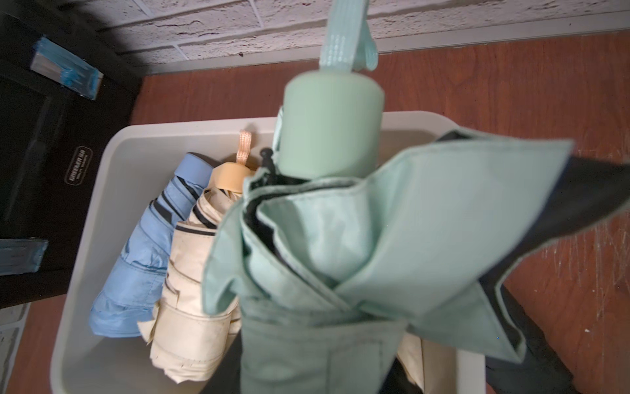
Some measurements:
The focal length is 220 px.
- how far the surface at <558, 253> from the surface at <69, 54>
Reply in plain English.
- My estimate is 647 millimetres.
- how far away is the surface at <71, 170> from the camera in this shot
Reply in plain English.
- About 344 millimetres.
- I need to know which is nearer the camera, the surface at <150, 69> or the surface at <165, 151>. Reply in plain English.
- It's the surface at <165, 151>.
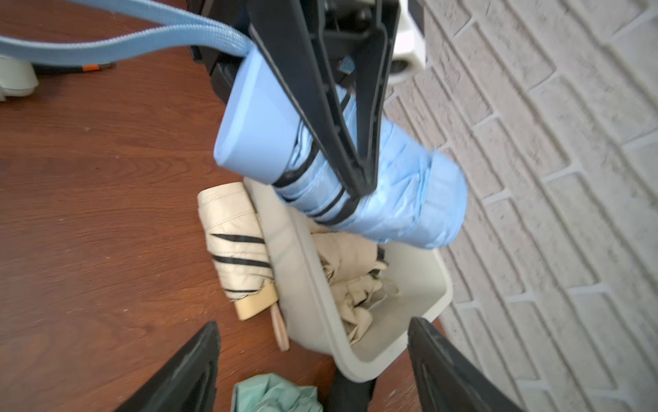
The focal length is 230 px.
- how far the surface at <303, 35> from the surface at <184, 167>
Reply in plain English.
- My estimate is 313 millimetres.
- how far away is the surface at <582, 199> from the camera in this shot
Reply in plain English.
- About 347 millimetres.
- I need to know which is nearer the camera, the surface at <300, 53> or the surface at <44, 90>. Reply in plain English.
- It's the surface at <300, 53>.
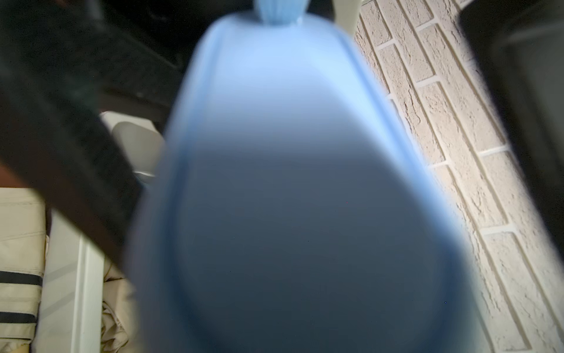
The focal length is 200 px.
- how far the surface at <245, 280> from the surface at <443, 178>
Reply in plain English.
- My estimate is 504 millimetres.
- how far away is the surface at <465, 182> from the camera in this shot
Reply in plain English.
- About 397 millimetres.
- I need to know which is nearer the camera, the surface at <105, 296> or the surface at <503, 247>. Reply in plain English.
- It's the surface at <105, 296>.
